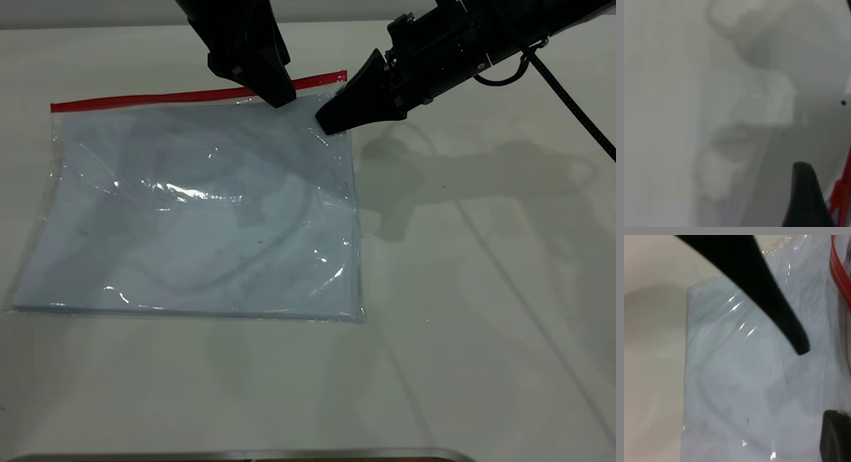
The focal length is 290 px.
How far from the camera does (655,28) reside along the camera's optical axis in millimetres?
281

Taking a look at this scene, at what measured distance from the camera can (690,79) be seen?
0.272 metres

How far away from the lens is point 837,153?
0.258 metres

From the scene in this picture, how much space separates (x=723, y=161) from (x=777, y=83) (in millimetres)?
87

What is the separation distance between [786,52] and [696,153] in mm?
126

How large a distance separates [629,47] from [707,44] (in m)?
0.074

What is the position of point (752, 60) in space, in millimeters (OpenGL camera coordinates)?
(14, 49, -270)

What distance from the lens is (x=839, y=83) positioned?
0.263m

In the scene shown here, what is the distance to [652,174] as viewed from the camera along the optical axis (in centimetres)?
26.3

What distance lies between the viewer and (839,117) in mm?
260

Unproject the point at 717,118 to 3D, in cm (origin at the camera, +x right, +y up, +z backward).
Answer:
(-1.8, -0.5, -26.6)

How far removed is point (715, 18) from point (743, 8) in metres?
0.028

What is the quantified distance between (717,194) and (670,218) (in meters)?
0.045

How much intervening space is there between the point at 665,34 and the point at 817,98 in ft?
0.504

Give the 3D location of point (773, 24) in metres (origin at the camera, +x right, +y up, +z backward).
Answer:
(0.034, 0.085, -0.275)

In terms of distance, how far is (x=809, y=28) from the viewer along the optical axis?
0.273 m

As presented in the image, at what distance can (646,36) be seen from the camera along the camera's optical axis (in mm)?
281

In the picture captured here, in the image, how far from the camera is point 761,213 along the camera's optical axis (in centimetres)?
25.4
